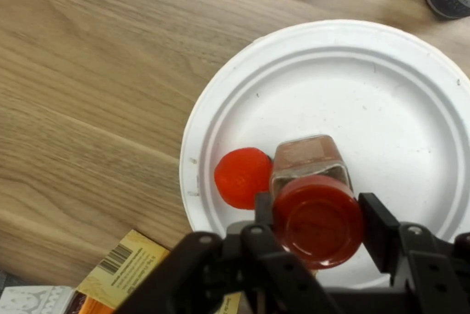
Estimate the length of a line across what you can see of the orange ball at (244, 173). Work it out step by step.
Actual span ≈ 4.3 cm
Edges: (224, 200), (262, 152)
Apparent span = √((262 − 224)² + (200 − 152)²) = 61 px
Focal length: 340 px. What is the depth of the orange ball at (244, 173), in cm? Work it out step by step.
Distance = focal length × actual span / apparent span = 340 × 4.3 / 61 = 24.0 cm
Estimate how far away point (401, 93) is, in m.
0.231
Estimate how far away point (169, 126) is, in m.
0.261
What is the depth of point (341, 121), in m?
0.244
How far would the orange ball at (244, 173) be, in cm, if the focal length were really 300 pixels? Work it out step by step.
Distance = focal length × actual span / apparent span = 300 × 4.3 / 61 = 21.1 cm
